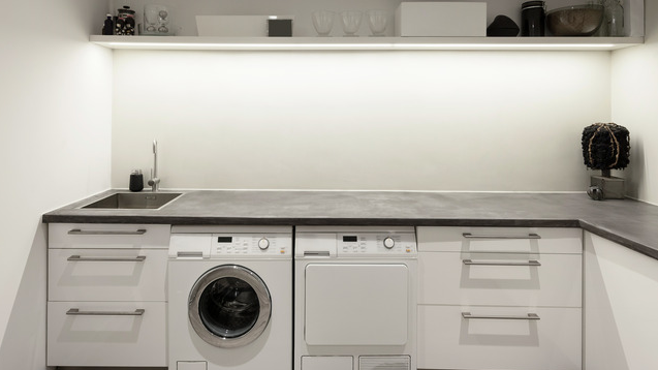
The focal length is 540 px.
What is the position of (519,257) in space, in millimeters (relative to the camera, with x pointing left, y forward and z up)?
(-910, 2562, -348)

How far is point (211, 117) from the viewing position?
3331 millimetres

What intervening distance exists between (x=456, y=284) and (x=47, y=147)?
6.77ft

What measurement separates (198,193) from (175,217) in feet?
2.38

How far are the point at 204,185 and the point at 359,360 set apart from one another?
4.86ft

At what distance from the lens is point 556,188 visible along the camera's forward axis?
3.32 m

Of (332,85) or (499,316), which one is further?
(332,85)

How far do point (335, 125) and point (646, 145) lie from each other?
1763 mm

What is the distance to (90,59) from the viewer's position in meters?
3.00

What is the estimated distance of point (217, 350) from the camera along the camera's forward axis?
256cm

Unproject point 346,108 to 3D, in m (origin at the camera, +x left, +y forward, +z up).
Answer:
(-0.11, 3.32, 0.48)

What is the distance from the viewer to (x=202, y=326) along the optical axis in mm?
2537

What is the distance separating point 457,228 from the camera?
257 cm

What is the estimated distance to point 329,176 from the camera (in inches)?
132

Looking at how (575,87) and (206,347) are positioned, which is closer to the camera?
(206,347)

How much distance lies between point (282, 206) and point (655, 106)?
2058 mm

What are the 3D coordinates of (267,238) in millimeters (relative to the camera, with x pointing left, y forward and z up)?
(295, 2561, -254)

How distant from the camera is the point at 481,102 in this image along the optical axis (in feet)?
10.8

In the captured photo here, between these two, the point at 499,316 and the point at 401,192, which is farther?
the point at 401,192

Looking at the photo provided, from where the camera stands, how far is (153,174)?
3.30 meters

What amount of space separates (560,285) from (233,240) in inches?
62.0
